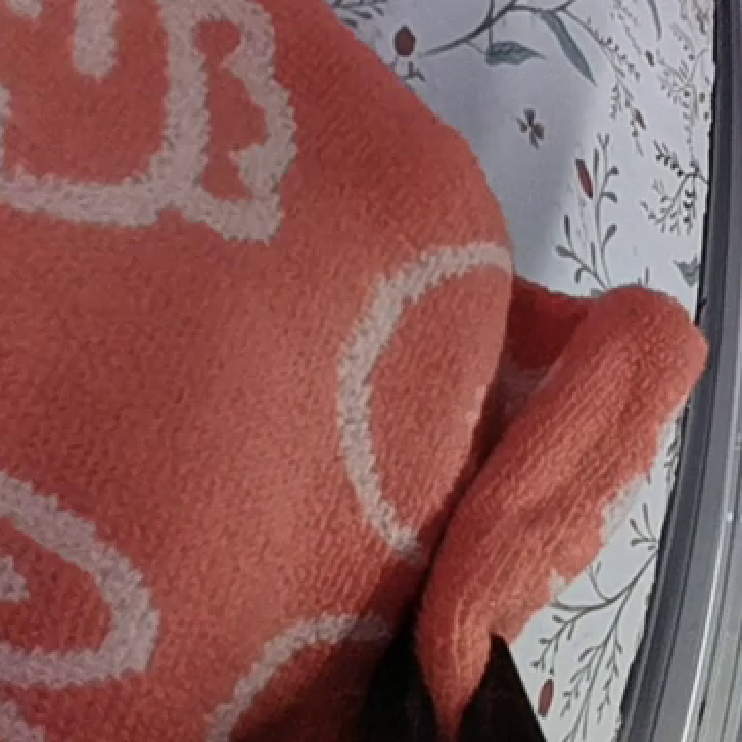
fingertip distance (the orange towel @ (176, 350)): 6 cm
